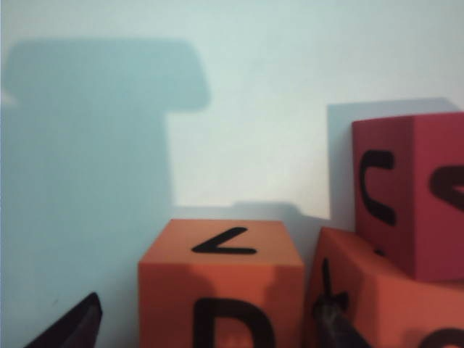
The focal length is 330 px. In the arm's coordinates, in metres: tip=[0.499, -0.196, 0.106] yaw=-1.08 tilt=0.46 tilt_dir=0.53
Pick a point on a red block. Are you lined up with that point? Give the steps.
Red block: at (408, 159)
Where the gripper would land: (207, 300)
Offset right in the picture: about 0.058 m
Offset up in the picture: about 0.044 m
Picture right, in the arm's axes = (cos(yaw), sin(yaw)) = (cos(-1.08), sin(-1.08)) = (0.471, -0.882)
Picture up, in the arm's axes = (-sin(yaw), cos(yaw)) = (0.882, 0.471)
Move = offset right * picture right + offset up * picture up = 0.058 * (0.471, -0.882) + 0.044 * (0.882, 0.471) = (0.066, -0.030) m
Target = tip + move = (0.499, -0.196) + (0.066, -0.030) = (0.565, -0.226) m
Length of the move = sqrt(0.066^2 + (-0.030)^2) = 0.072 m
Lined up (within 0.02 m)? 0.072 >= 0.02, so no
